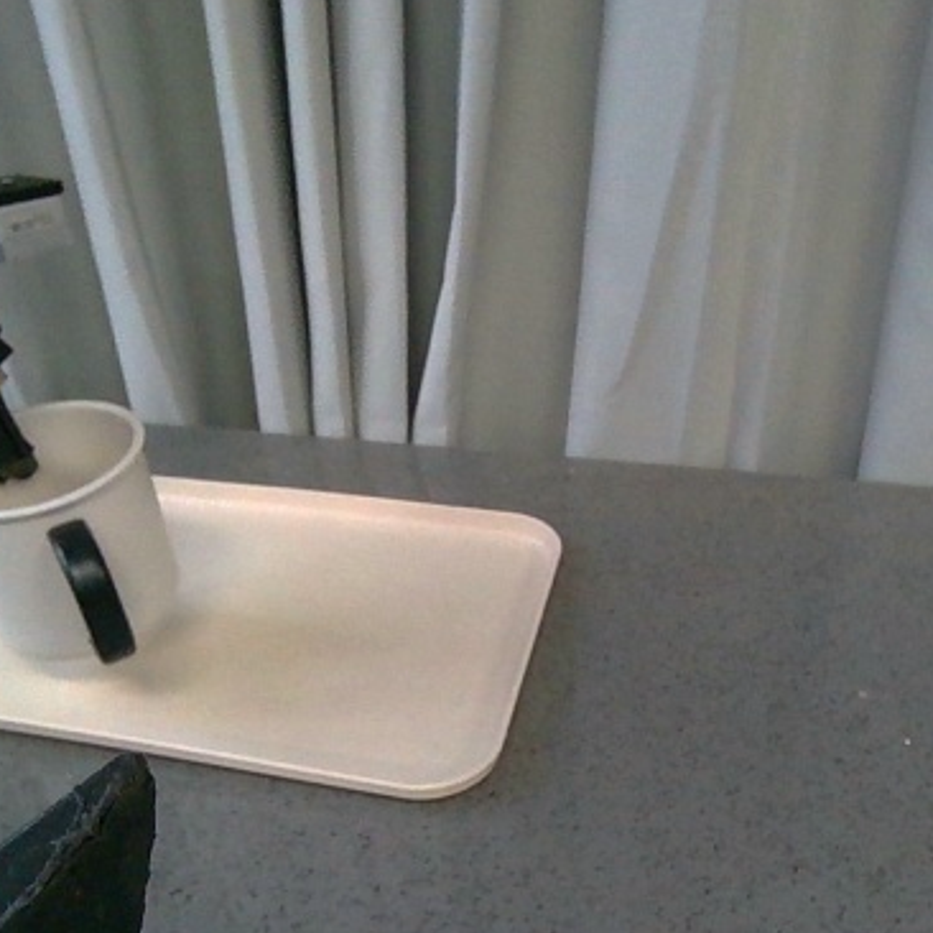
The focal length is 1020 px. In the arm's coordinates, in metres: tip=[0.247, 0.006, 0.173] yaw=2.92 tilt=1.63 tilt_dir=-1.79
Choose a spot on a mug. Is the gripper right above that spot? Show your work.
Mug: at (65, 554)
Where the gripper would land: below the image
Error right in the image ≈ -0.188 m
Error up in the image ≈ 0.292 m
Image right, in the arm's axes = (cos(yaw), sin(yaw)) = (cos(2.92), sin(2.92)) = (-0.976, 0.220)
Image up, in the arm's axes = (-sin(yaw), cos(yaw)) = (-0.220, -0.976)
Move = error right · image right + error up · image up = -0.188 · (-0.976, 0.220) + 0.292 · (-0.220, -0.976) = (0.119, -0.326) m
Goal = tip + move = (0.247, 0.006) + (0.119, -0.326) = (0.366, -0.320) m
Length of the move = √(0.119² + (-0.326)²) = 0.347 m
Lined up (within 0.02 m)? 0.347 ≥ 0.02, so no
